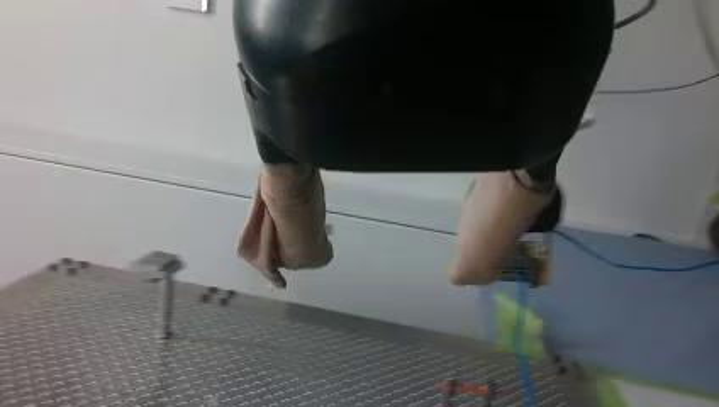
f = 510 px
Query: Roughly how far is pixel (x=16, y=226) from pixel (x=694, y=128) in the actual scene in centimeters? A rough figure will do.
Result: 171
Query: Between pixel (x=558, y=268) and pixel (x=16, y=226), which is further from where the shot was taken?
Result: pixel (x=16, y=226)
Query: How far does the camera sit from pixel (x=345, y=263) in centimeters? A rough figure will do.
Result: 123
Query: If I drew a straight line from pixel (x=314, y=353) to pixel (x=345, y=263), how long would it be in centimeters? A rough figure will do.
Result: 57
